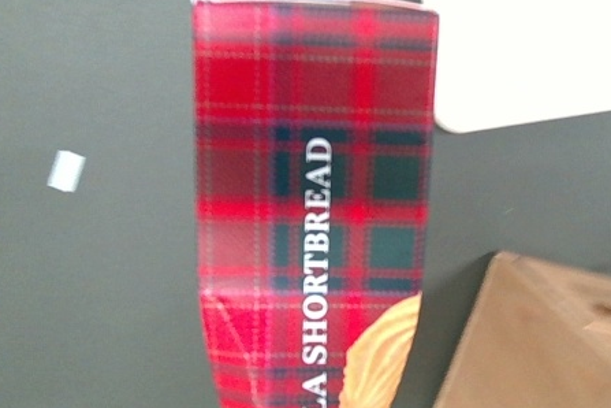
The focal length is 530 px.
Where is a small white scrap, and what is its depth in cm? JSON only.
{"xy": [66, 170], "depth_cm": 49.3}
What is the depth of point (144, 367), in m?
0.571
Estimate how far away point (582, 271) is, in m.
0.625
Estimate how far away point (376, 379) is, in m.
0.101
